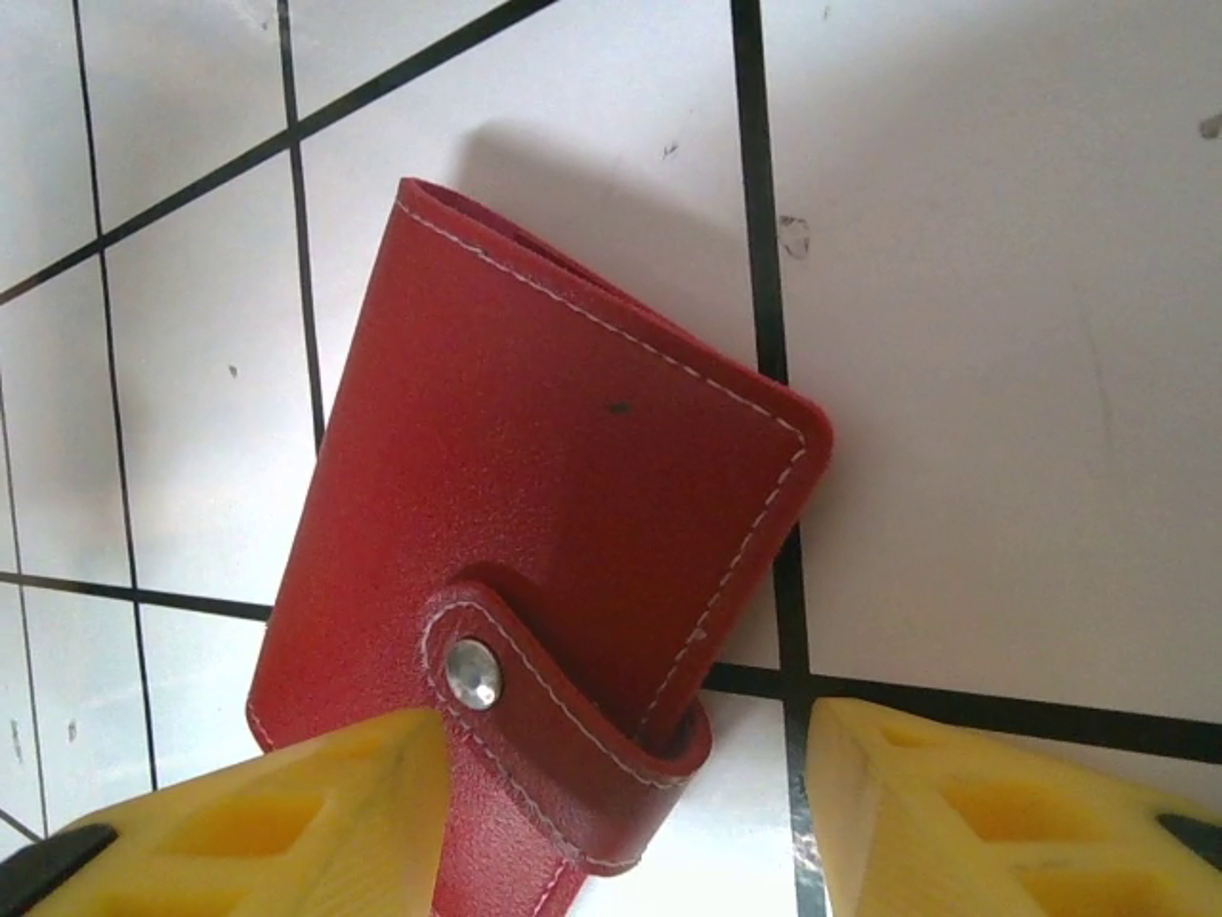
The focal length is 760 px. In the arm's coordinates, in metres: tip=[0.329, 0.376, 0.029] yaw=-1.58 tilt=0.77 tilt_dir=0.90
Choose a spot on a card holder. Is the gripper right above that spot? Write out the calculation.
Card holder: at (556, 478)
Spot straight below the gripper: (627, 745)
Gap right in the picture ≈ -0.007 m
Gap up in the picture ≈ 0.033 m
Picture right, in the arm's axes = (cos(yaw), sin(yaw)) = (cos(-1.58), sin(-1.58)) = (-0.009, -1.000)
Picture up, in the arm's axes = (-sin(yaw), cos(yaw)) = (1.000, -0.009)
Move = gap right × picture right + gap up × picture up = -0.007 × (-0.009, -1.000) + 0.033 × (1.000, -0.009) = (0.033, 0.007) m
Target = tip + move = (0.329, 0.376) + (0.033, 0.007) = (0.362, 0.383) m
Length of the move = √(0.033² + 0.007²) = 0.034 m
Lined up (within 0.02 m)? 0.034 ≥ 0.02, so no
